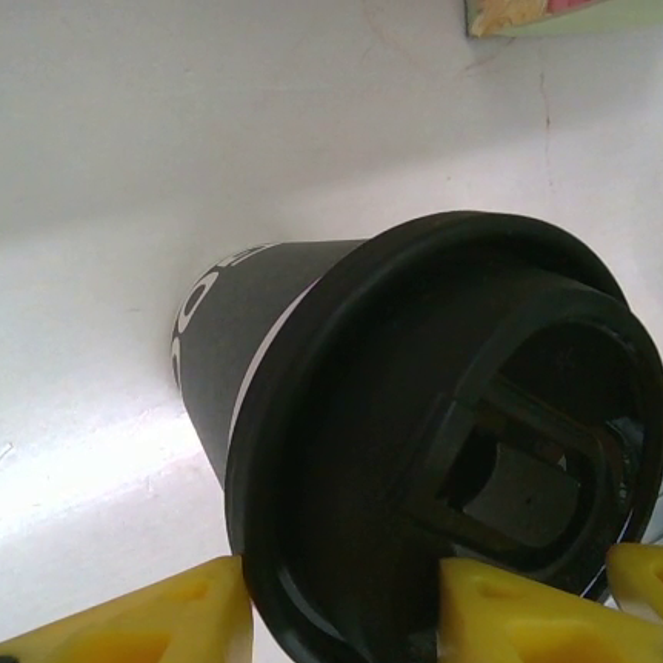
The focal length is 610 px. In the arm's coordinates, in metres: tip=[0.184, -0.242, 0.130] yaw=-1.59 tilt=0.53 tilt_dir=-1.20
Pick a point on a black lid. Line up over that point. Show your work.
Black lid: pixel (457, 397)
Where the gripper would land: (343, 590)
Gap right in the picture: about 0.008 m
Gap up in the picture: about 0.033 m
Picture right, in the arm's axes = (cos(yaw), sin(yaw)) = (cos(-1.59), sin(-1.59)) = (-0.019, -1.000)
Picture up, in the arm's axes = (-sin(yaw), cos(yaw)) = (1.000, -0.019)
Move = gap right * picture right + gap up * picture up = 0.008 * (-0.019, -1.000) + 0.033 * (1.000, -0.019) = (0.033, -0.009) m
New position = tip + move = (0.184, -0.242) + (0.033, -0.009) = (0.217, -0.251) m
Length of the move = sqrt(0.033^2 + (-0.009)^2) = 0.034 m
Lined up before moving (within 0.02 m)? 0.034 >= 0.02, so no
